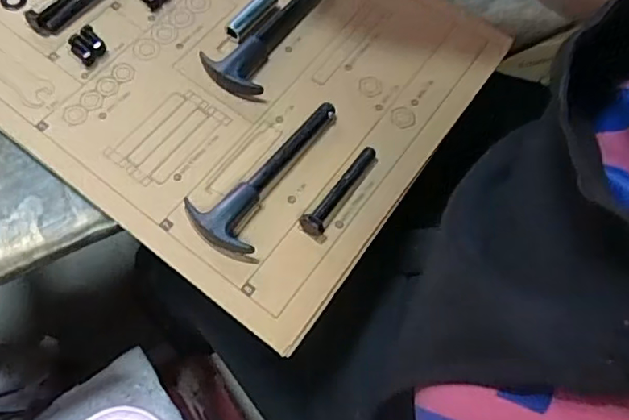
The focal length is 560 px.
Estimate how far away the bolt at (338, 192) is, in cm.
37.3
